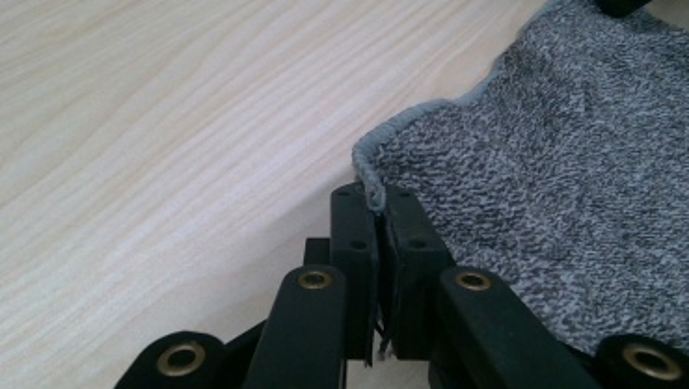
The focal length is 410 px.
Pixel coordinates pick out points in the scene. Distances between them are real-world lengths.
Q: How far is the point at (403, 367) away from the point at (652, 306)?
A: 10.4cm
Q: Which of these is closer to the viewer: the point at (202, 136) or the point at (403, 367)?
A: The point at (403, 367)
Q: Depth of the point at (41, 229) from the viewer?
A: 16.3cm
